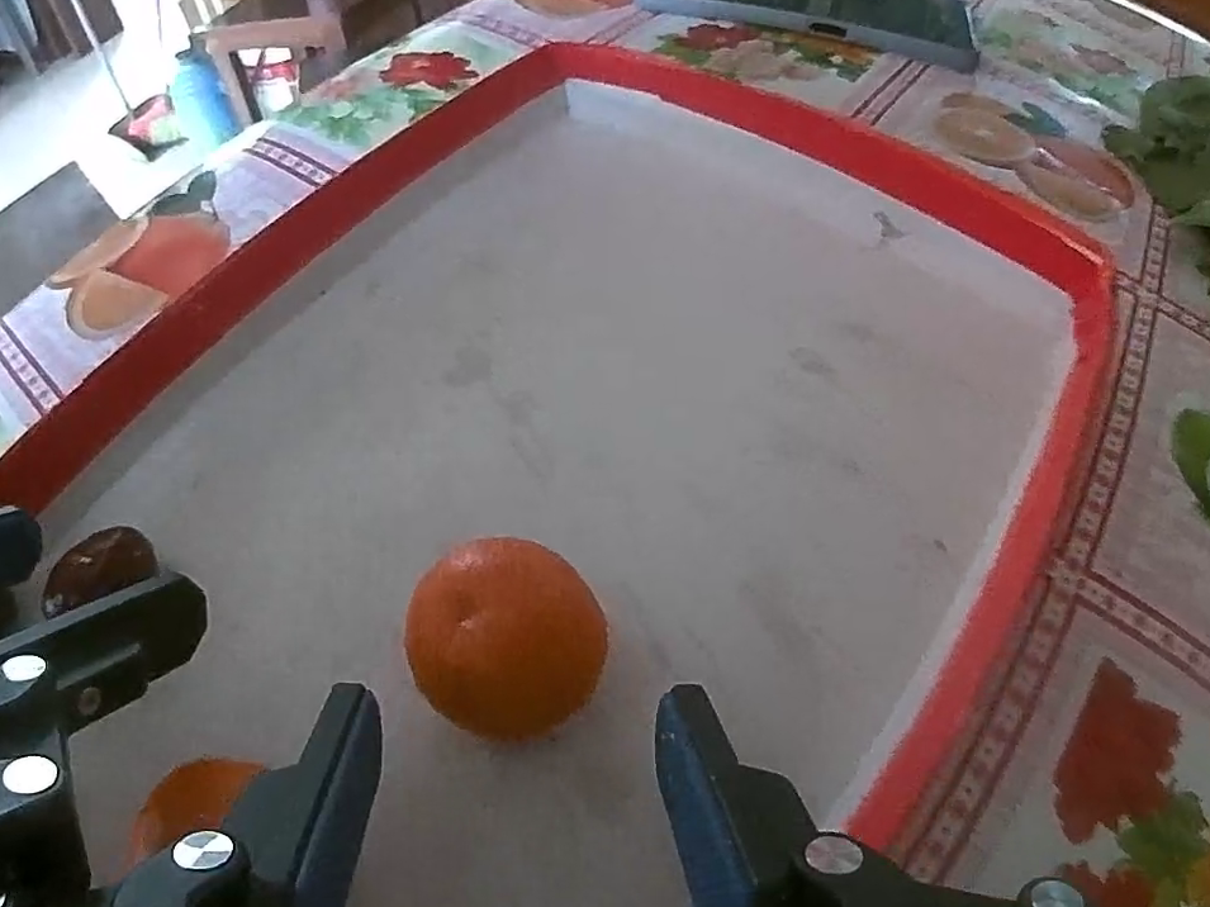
The width of the tangerine at pixel 503,634 is 1.3 in.
The z-distance from the camera to the tangerine at pixel 503,634 is 5.0 in.
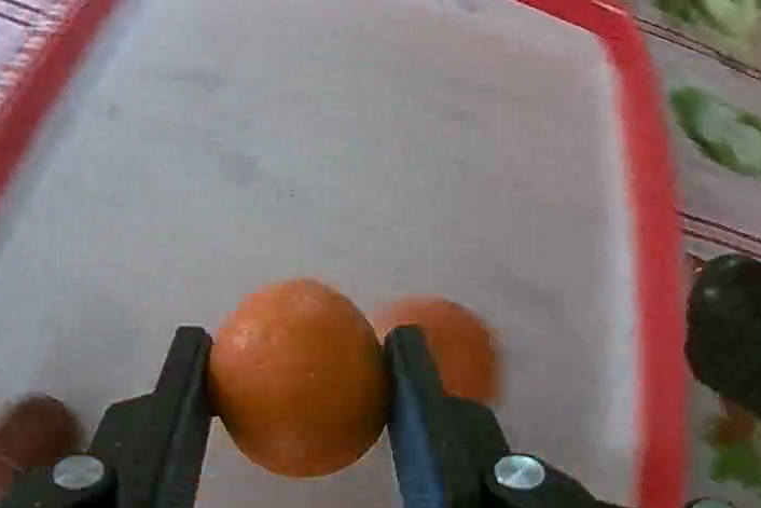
The width of the orange at pixel 295,362 is 1.2 in.
The z-distance from the camera to the orange at pixel 295,362 is 4.0 in.
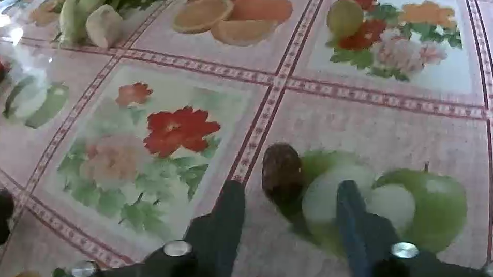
The width of the dark brown fruit at pixel 282,179 is 0.7 in.
The z-distance from the camera to the green round fruit at pixel 345,15 is 8.2 in.
